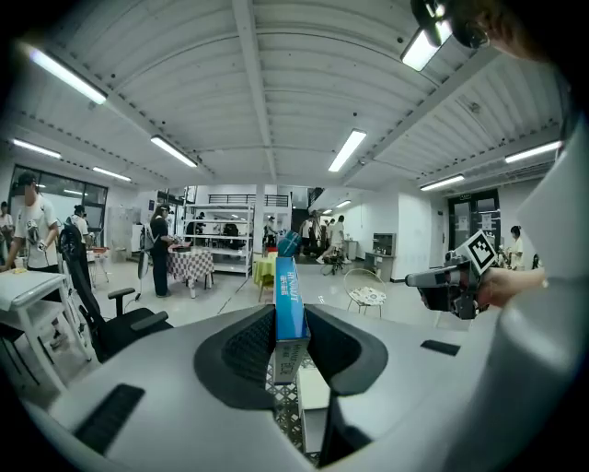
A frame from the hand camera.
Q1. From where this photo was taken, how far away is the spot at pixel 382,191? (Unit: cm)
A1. Approximately 370cm.

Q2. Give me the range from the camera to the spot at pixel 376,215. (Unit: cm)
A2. I'd estimate 401cm.

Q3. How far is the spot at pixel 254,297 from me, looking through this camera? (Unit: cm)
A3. I'd estimate 232cm.

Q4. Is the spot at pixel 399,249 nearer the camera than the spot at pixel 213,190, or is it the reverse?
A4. The nearer one is the spot at pixel 399,249.

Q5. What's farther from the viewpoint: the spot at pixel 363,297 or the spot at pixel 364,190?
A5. The farther one is the spot at pixel 364,190.

